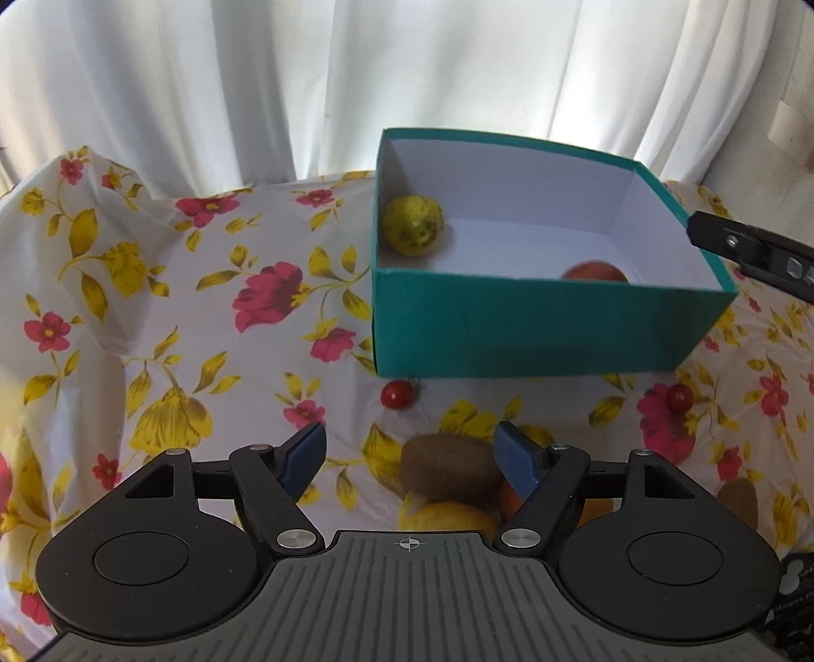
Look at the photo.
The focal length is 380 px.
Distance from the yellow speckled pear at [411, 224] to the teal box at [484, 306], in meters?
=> About 0.146 m apart.
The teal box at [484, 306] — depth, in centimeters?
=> Roughly 22.1 cm.
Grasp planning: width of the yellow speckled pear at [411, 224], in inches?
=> Just about 2.3 in.
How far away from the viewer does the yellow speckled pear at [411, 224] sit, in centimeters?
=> Depth: 33.4 cm.
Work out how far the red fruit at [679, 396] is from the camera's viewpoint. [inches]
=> 10.4 in.
